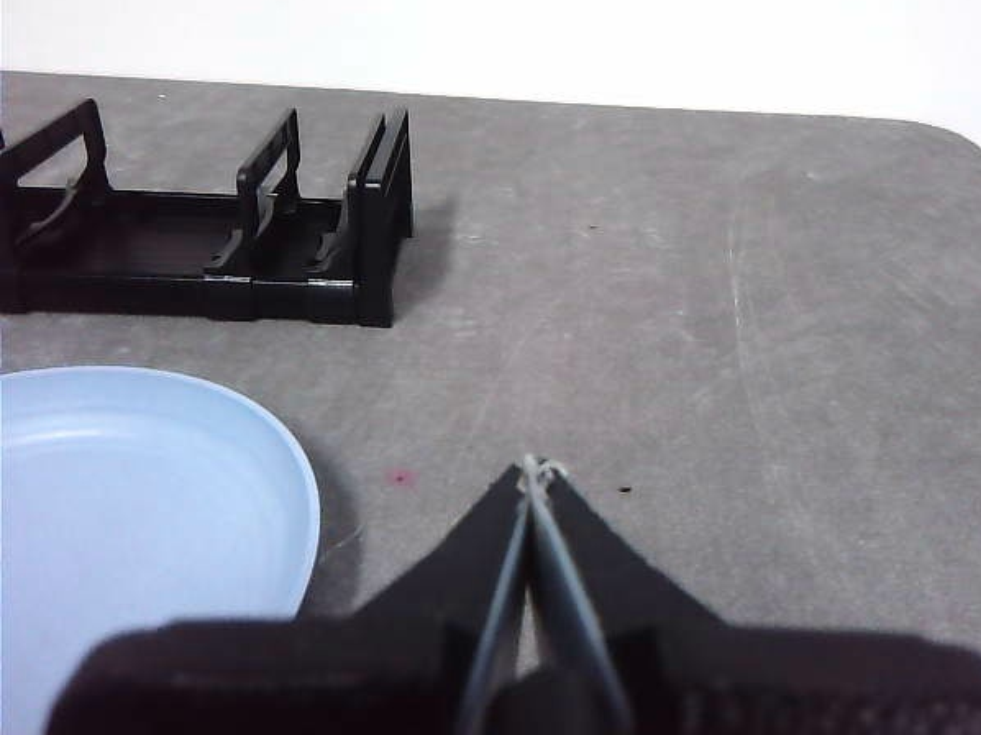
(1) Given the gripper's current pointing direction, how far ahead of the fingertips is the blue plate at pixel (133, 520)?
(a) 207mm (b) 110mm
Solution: (b) 110mm
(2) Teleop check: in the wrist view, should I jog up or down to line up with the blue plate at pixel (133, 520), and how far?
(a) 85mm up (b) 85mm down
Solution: (b) 85mm down
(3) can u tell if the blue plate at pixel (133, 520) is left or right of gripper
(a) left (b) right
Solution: (a) left
